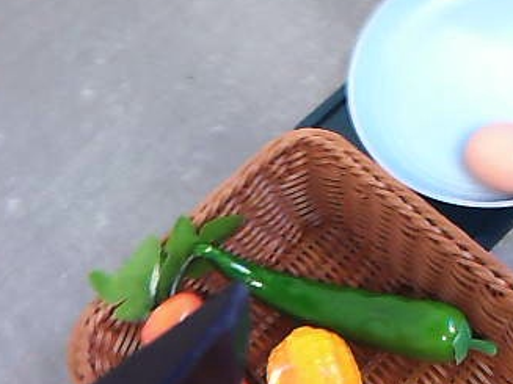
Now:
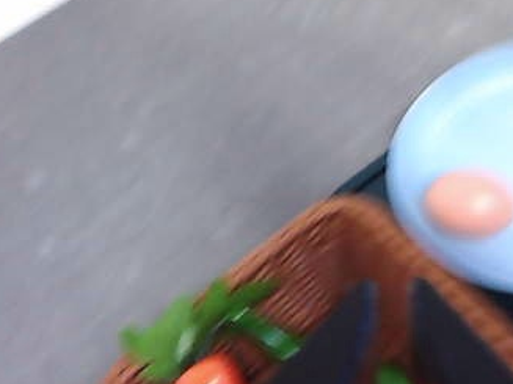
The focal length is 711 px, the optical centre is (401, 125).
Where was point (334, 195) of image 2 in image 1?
[295, 130]
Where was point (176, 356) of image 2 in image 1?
[149, 292]
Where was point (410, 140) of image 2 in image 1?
[369, 67]
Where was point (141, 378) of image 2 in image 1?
[116, 316]
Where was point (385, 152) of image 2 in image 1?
[343, 83]
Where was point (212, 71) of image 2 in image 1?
[165, 14]
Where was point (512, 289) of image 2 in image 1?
[477, 203]
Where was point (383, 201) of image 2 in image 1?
[347, 130]
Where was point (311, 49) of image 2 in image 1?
out of view
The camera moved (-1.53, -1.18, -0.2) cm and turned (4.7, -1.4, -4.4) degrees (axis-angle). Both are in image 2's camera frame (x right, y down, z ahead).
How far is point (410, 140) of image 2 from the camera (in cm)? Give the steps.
In image 1: (369, 67)
Lens distortion: small
With the camera's turn undone = (369, 67) rotated by (-4.7, 1.4, 4.4) degrees = (389, 124)
Disparity in x = 389 - 410 = -21 px
Pixels from centre = 389 - 401 = -12 px
Depth = (focal length * move right - pixels from centre * move ahead) / disparity = (711 * (-1.53) - (-12) * (-0.2)) / (-21) = (-1087.83 - 2.4) / (-21) = -1090.23 / (-21) = 51.9 cm
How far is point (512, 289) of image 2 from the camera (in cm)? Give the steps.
In image 1: (477, 203)
Lens distortion: small
With the camera's turn undone = (477, 203) rotated by (-4.7, 1.4, 4.4) degrees = (487, 269)
Disparity in x = 487 - 512 = -25 px
Pixels from centre = 487 - 401 = 86 px
Depth = (focal length * move right - pixels from centre * move ahead) / disparity = (711 * (-1.53) - 86 * (-0.2)) / (-25) = (-1087.83 - (-17.2)) / (-25) = -1070.63 / (-25) = 42.8 cm
